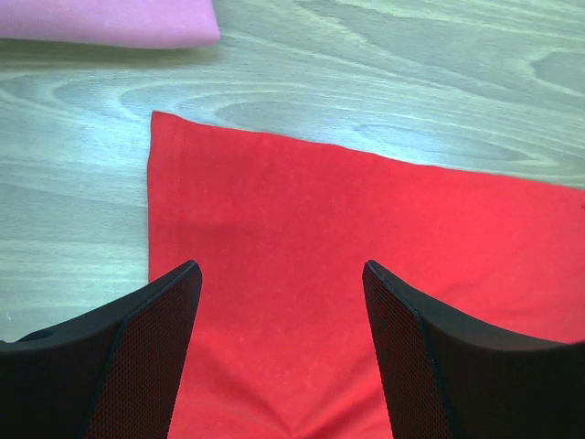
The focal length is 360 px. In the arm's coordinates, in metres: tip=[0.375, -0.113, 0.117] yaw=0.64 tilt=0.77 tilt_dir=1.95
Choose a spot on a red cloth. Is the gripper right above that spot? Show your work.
Red cloth: pixel (281, 219)
Going straight down, the gripper lands at: (249, 232)
Error right in the picture ~ 0.022 m
Error up in the picture ~ 0.008 m
Picture right, in the arm's axes = (cos(yaw), sin(yaw)) = (cos(0.64), sin(0.64)) = (0.802, 0.597)
Picture up, in the arm's axes = (-sin(yaw), cos(yaw)) = (-0.597, 0.802)
Move = error right * picture right + error up * picture up = 0.022 * (0.802, 0.597) + 0.008 * (-0.597, 0.802) = (0.013, 0.020) m
New position = tip + move = (0.375, -0.113) + (0.013, 0.020) = (0.388, -0.093) m
Length of the move = sqrt(0.013**2 + 0.020**2) = 0.024 m
Lined up (within 0.02 m)? 0.024 >= 0.02, so no
